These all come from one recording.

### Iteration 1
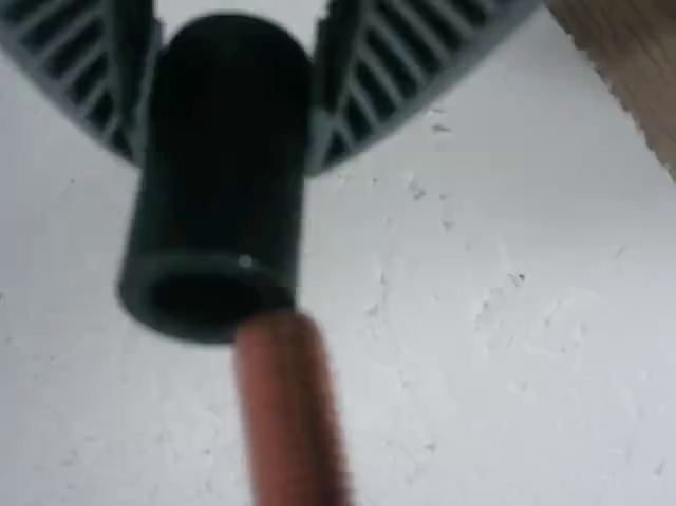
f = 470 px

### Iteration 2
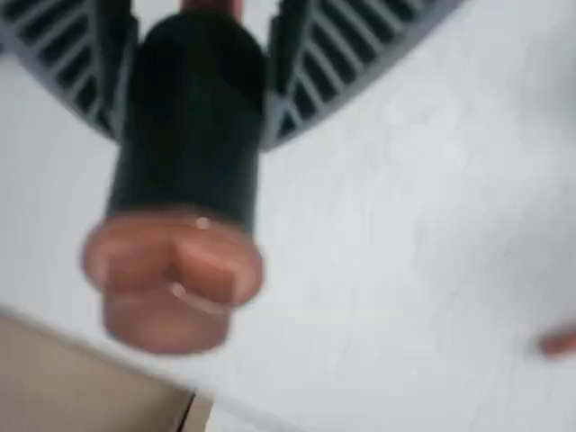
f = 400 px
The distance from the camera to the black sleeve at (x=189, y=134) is eight centimetres.
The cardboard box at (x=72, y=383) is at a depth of twenty-seven centimetres.
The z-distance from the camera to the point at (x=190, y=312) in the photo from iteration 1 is seven centimetres.
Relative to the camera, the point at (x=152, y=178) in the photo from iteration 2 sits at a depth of eight centimetres.
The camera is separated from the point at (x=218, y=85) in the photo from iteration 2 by nine centimetres.
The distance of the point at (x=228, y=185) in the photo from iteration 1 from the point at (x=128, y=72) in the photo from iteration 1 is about two centimetres.
